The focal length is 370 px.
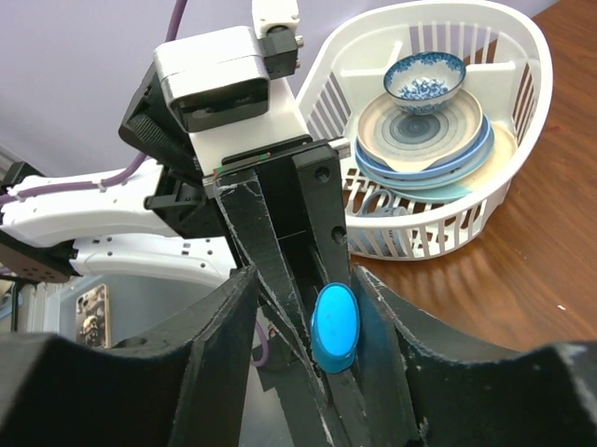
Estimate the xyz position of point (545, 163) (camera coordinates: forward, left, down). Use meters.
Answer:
(0.535, -0.352, -0.097)

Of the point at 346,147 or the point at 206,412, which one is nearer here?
the point at 206,412

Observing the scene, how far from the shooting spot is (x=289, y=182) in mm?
192

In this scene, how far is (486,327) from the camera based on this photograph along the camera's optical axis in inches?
18.01

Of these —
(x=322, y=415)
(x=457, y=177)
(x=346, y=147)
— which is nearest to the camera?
(x=346, y=147)

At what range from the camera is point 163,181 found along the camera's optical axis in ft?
1.028

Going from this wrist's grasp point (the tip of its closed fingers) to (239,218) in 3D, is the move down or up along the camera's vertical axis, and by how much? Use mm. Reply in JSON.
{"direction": "up", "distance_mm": 23}

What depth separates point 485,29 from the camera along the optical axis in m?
0.533

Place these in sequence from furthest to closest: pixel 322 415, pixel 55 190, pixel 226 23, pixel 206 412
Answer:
pixel 226 23
pixel 322 415
pixel 55 190
pixel 206 412

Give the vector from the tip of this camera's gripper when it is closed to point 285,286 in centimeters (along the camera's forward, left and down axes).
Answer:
(3.3, 0.9, 1.0)

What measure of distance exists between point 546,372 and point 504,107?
62.3 centimetres

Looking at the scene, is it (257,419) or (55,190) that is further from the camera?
(257,419)

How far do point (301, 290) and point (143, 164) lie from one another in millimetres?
205

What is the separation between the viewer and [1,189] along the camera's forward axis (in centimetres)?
37.0

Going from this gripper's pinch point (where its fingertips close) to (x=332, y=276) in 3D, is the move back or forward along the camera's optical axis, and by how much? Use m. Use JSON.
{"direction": "forward", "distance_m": 0.037}

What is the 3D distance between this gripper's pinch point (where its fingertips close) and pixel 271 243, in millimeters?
38

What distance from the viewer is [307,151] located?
182 millimetres

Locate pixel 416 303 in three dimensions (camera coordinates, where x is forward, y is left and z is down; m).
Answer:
(0.505, -0.152, 0.102)

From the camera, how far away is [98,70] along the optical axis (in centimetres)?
52.6

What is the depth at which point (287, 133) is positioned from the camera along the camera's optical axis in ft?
0.624

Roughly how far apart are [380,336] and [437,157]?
1.506ft

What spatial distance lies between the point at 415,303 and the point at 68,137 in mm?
585

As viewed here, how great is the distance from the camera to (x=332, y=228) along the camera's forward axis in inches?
7.39

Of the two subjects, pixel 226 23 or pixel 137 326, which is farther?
pixel 137 326

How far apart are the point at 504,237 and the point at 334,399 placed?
0.318 meters

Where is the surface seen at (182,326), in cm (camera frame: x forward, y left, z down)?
(8.4, 2.8, 2.2)

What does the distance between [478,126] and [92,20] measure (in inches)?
21.50
